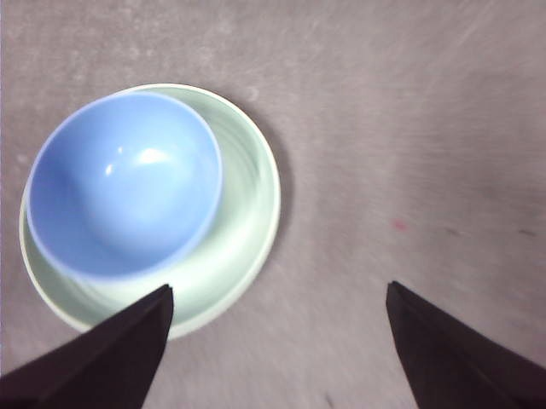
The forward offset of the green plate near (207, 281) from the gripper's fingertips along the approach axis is 14.6 centimetres.
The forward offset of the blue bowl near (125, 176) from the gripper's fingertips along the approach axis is 21.0 centimetres.
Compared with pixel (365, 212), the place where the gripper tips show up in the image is lower.
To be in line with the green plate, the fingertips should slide 5.5 centimetres left.
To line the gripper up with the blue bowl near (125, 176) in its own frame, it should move 13.1 centimetres left and 2.5 centimetres down.
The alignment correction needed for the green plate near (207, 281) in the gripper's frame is 5.5 centimetres left and 8.9 centimetres down.
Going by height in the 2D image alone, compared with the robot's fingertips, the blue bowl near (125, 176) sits higher.
